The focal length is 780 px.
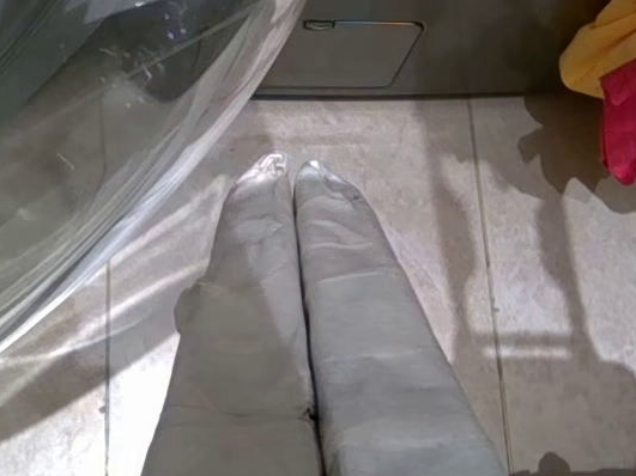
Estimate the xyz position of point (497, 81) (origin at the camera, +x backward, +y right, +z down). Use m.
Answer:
(-0.730, 0.160, -0.143)

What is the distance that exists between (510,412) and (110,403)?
343 mm

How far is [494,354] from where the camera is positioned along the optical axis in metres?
0.702

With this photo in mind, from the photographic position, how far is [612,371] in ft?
2.344

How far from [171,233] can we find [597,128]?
0.420 meters

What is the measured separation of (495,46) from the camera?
2.156 feet

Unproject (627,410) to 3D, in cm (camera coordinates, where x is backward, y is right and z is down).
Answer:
(-70.6, 26.4, 15.0)

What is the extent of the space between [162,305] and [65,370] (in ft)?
0.327

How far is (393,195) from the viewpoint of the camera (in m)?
0.729

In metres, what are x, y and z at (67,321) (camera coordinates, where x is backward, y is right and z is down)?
(-0.653, -0.219, 0.072)

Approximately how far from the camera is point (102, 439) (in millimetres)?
630

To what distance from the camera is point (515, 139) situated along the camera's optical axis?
2.506 feet

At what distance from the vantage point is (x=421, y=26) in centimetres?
61.1

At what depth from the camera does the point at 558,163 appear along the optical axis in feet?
2.505

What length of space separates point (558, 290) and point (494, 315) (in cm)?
6.6

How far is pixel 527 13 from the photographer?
609 mm
